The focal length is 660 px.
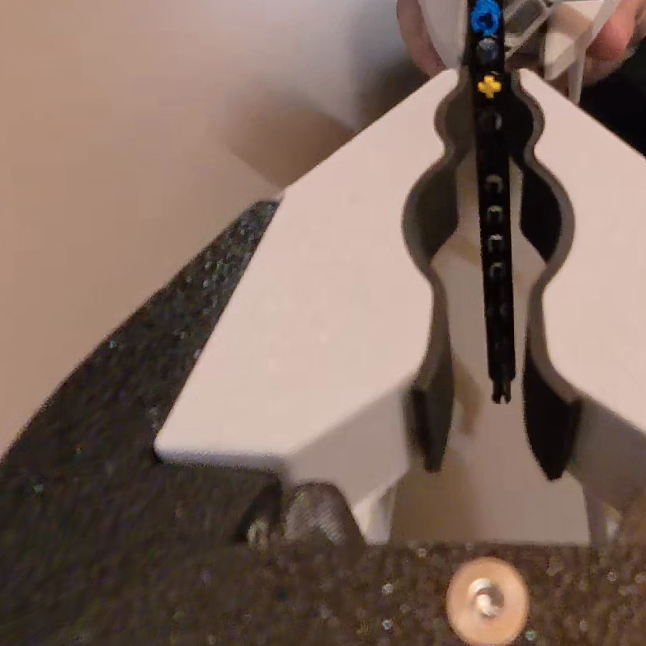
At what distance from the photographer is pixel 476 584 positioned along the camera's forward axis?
0.058m

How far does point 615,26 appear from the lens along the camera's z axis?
0.682 feet

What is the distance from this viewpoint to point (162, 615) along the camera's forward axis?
0.061m

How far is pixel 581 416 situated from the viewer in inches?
2.73
